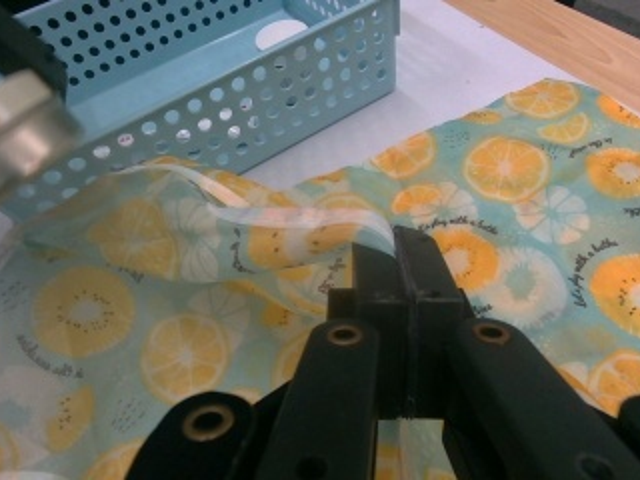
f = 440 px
What distance is there between the blue basket at (229, 81) and pixel (101, 307), in m? Format: JSON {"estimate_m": 0.147}
I want to know how far the blue basket at (229, 81) is from the camera. (Unit: m) Format: JSON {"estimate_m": 0.264}
How far from the camera would you say pixel (121, 317) is, in m? Format: JSON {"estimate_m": 0.245}
Estimate how far from the lens pixel (421, 391) is. (Unit: m) Format: JSON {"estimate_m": 0.080}
